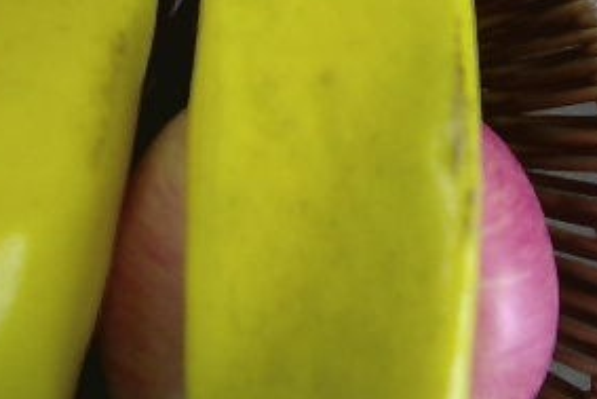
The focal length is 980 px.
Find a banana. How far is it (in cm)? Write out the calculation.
Position in the image: (332, 104)
Opposite edges: (193, 105), (478, 109)
Size in the image = √((478 − 193)² + (109 − 105)²) = 285 px
Real size ≈ 3.6 cm
Depth = focal length × real size ÷ size in the image = 980 × 3.6 ÷ 285 = 12.4 cm
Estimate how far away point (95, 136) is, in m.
0.148
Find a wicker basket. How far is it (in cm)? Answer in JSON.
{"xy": [557, 98], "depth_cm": 19.2}
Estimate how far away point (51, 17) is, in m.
0.151
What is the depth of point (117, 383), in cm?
15.7
